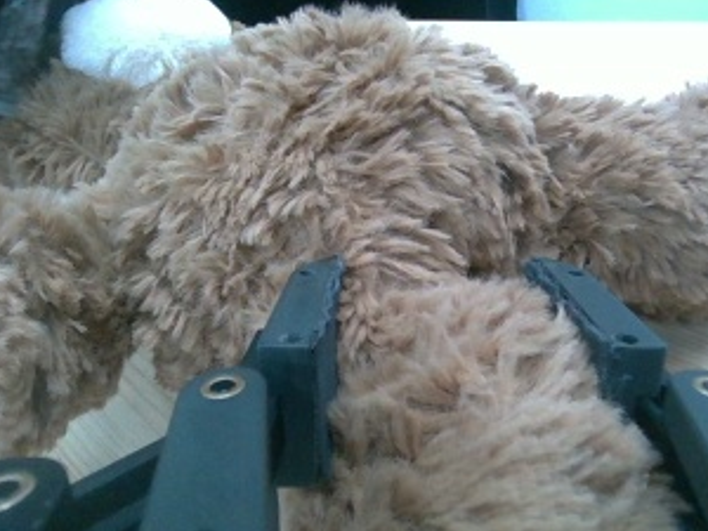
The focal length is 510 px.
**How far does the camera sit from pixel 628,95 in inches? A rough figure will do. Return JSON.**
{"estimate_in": 12}

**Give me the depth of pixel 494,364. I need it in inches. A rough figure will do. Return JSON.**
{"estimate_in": 3}

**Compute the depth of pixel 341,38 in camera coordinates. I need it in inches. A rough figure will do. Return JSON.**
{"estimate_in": 4}

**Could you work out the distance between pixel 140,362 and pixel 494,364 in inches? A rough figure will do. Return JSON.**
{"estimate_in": 8}

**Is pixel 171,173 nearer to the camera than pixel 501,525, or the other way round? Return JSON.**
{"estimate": "pixel 501,525"}

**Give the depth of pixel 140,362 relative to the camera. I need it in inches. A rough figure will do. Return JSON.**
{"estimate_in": 9}

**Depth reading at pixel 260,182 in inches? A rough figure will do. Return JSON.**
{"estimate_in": 4}

